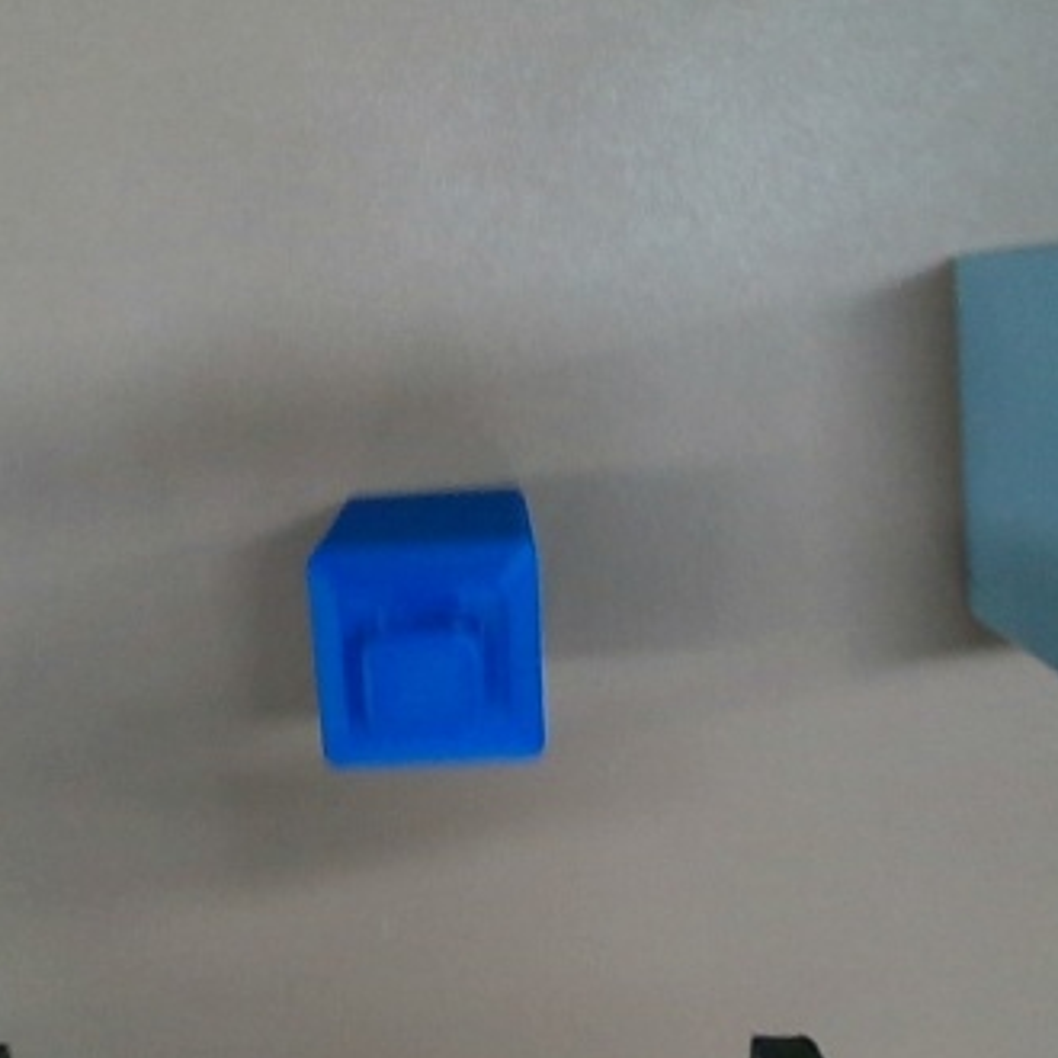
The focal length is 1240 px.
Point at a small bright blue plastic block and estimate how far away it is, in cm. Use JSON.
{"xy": [428, 591], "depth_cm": 22.8}
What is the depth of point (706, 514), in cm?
30.1
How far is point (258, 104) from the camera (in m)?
0.282
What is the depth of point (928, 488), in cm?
29.8
